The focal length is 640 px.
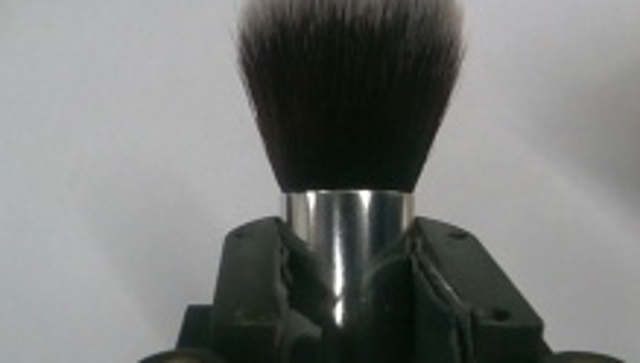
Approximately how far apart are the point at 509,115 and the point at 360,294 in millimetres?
165

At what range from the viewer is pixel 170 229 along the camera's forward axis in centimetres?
22.0

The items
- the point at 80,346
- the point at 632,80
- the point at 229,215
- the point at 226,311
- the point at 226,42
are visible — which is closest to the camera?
the point at 226,311

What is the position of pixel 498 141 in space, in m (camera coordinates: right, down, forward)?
(0.063, -0.013, 0.232)

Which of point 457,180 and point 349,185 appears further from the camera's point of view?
point 457,180

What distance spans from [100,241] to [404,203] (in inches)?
6.02

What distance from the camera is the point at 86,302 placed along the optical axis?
0.205 metres

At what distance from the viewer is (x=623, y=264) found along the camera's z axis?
204 millimetres

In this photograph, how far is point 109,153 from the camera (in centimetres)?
23.9

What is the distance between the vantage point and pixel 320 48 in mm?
90

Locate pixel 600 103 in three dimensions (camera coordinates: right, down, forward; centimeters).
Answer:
(10.1, -2.7, 23.8)

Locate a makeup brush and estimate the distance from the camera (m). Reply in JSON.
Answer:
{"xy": [346, 57], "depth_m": 0.090}

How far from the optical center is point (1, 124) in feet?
0.813

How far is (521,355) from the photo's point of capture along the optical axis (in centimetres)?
7.5

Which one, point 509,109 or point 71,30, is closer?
point 509,109

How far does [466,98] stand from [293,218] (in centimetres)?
16.3

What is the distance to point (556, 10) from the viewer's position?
10.41 inches

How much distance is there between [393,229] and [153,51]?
7.86 inches
